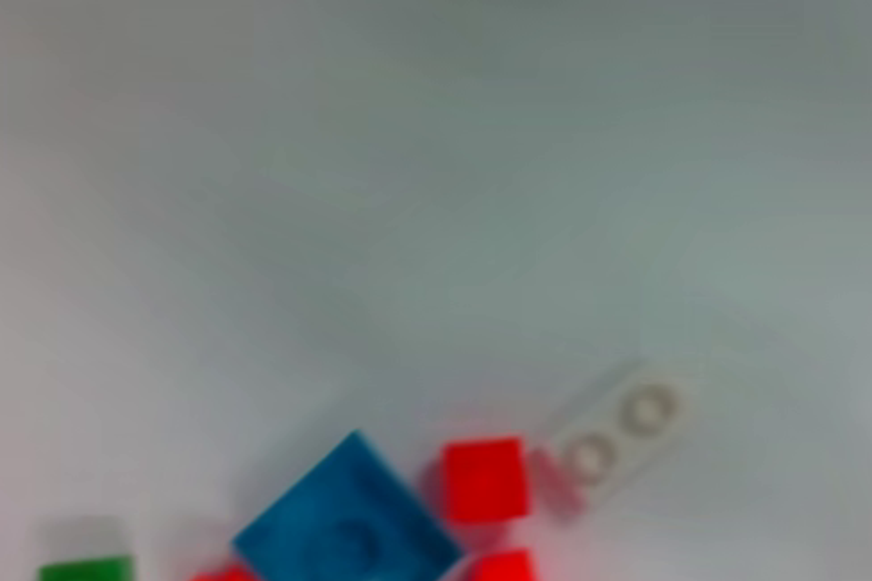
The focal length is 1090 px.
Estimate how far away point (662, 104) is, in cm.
24.2
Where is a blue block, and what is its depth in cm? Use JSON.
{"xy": [343, 549], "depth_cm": 20.6}
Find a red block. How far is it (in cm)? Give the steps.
Pixel: (483, 481)
Edges: (440, 484), (527, 479)
Size in the image = √((527 - 440)² + (484 - 479)²) = 87 px
True size ≈ 1.7 cm
Distance = focal length × true size / size in the image = 1090 × 1.7 / 87 = 21.3 cm
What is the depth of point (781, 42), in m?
0.248
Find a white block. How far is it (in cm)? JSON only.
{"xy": [617, 435], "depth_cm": 21.5}
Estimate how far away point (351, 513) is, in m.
0.206
